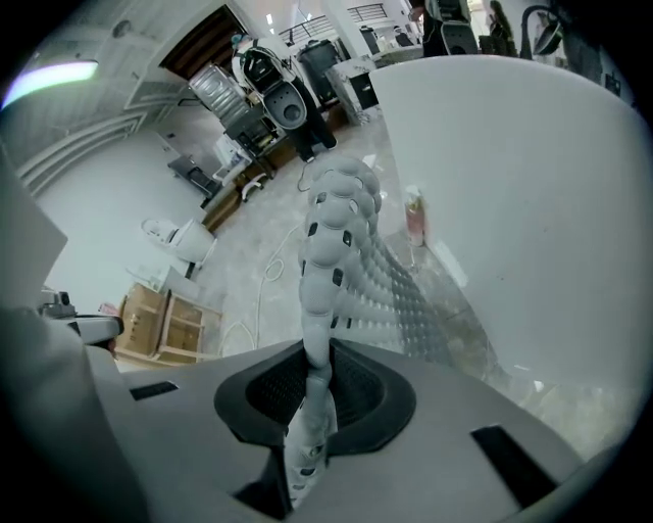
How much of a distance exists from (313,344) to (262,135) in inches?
121.67

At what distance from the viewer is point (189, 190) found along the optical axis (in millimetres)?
2498

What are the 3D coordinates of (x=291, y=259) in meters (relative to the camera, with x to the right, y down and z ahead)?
(-0.194, -0.019, 0.919)

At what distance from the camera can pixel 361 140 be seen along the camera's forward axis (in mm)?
1340

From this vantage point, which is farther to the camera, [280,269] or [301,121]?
[301,121]

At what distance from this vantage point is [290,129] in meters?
1.235

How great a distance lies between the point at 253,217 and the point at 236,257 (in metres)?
0.539

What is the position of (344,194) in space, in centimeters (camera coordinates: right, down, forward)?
(1.6, -5.2, 11.2)

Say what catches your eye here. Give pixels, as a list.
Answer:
- band (327,256)

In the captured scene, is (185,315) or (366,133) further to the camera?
(366,133)

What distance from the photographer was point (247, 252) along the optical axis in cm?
127.0

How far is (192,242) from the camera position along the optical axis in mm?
1791

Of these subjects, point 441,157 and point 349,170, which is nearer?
point 349,170

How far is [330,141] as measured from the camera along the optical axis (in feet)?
4.940

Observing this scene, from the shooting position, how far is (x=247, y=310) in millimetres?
914

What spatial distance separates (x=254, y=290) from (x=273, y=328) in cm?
33.9

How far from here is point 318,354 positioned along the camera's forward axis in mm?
90

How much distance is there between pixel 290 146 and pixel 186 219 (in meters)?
2.293
